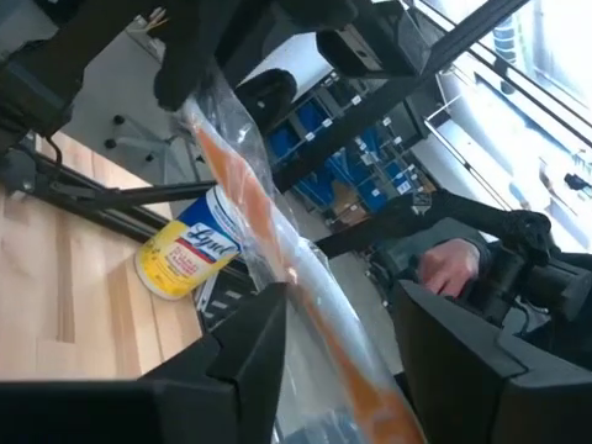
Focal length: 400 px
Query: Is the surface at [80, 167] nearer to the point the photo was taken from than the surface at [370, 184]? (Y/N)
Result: Y
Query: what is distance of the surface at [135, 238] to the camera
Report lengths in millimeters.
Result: 672 millimeters
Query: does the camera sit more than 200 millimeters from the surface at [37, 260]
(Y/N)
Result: Y
